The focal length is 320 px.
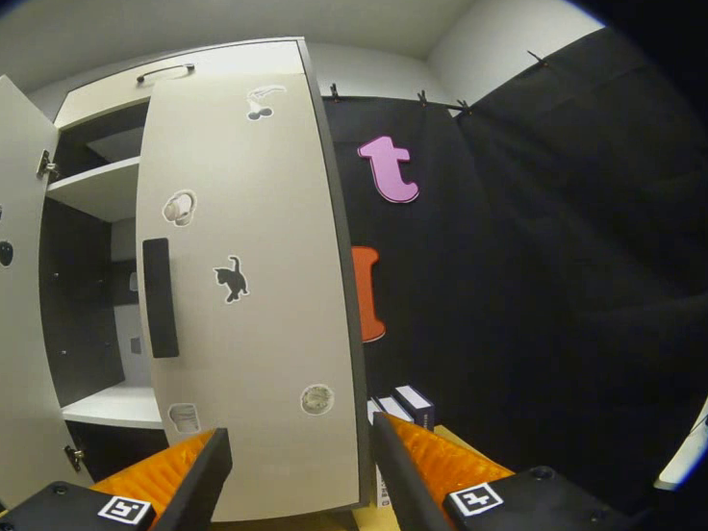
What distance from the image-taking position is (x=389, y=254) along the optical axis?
96.4 cm

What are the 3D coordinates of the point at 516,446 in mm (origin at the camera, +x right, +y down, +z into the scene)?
(695, 757, 892)

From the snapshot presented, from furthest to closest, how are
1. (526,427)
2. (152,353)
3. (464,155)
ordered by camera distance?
1. (464,155)
2. (526,427)
3. (152,353)

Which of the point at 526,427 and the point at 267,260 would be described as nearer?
the point at 267,260

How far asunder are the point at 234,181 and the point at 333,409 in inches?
14.33

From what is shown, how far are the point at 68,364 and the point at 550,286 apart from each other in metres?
1.327

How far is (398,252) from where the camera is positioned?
3.192 ft

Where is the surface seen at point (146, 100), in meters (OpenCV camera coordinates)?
(-0.356, -0.371, 0.400)

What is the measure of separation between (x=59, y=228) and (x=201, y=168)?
35.3 centimetres

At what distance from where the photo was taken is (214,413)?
316 mm

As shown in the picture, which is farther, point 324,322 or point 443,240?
point 443,240

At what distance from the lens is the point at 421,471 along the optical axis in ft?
0.284

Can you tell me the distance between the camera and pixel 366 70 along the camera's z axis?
1356mm

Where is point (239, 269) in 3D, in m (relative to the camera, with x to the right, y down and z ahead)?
(-0.139, 0.005, 0.355)

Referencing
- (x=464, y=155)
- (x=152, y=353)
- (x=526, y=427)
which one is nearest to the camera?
(x=152, y=353)

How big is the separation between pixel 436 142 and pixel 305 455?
1.194 m

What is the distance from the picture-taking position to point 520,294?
3.270 feet

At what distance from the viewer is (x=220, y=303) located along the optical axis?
34.2 centimetres

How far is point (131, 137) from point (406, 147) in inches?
35.16

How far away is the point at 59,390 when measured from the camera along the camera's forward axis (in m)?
0.303

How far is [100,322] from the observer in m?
0.504

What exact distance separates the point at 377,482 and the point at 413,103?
143.7 centimetres
